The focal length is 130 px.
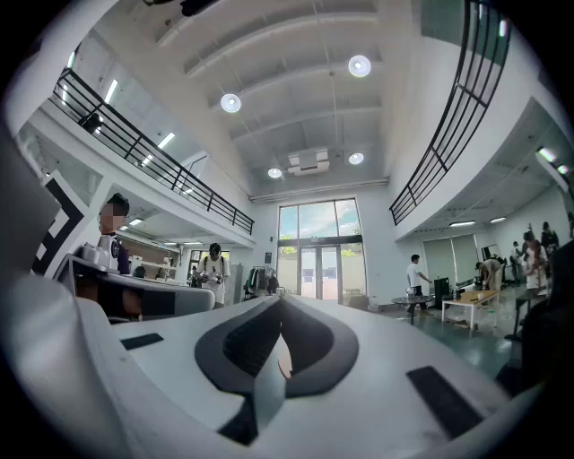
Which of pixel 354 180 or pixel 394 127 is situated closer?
pixel 394 127

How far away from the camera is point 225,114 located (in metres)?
3.155

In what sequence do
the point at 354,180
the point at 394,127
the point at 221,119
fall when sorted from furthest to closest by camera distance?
the point at 354,180 → the point at 221,119 → the point at 394,127

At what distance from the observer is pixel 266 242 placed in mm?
5204

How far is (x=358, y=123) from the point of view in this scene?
3175 millimetres

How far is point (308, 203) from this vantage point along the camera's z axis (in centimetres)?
538.7

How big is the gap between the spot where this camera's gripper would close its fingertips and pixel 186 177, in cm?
456.7

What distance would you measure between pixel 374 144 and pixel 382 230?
2973mm

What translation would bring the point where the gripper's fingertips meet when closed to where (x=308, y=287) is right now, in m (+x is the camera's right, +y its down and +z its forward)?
(0.869, 1.976, 4.298)

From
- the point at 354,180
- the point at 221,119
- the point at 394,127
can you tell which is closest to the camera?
the point at 394,127

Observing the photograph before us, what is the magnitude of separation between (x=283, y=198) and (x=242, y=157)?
7.507 feet

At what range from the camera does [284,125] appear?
11.716 feet

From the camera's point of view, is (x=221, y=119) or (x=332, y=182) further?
(x=332, y=182)

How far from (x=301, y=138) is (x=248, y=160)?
218.7cm

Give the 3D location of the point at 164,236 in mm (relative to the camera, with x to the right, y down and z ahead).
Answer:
(-4991, 322, 4580)

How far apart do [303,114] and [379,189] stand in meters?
3.725

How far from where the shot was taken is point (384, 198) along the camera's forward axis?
420.6cm

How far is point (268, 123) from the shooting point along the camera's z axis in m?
3.500

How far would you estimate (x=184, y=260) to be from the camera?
5.684 meters

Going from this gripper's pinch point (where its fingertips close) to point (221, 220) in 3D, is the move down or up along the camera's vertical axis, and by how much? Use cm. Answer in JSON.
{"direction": "up", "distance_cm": 27.1}

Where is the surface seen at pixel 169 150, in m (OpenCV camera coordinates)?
(-4.114, -2.814, 3.566)

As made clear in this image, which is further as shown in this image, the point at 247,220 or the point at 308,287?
the point at 247,220

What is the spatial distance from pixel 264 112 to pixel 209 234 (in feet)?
13.494

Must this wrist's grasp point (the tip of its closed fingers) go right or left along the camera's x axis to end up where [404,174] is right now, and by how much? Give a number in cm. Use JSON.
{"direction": "right", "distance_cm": 333.8}

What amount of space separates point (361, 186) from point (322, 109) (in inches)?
113.78

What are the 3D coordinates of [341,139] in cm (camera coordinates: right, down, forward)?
(188.2, -293.3, 378.1)

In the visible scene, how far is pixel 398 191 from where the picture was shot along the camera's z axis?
3.362 m
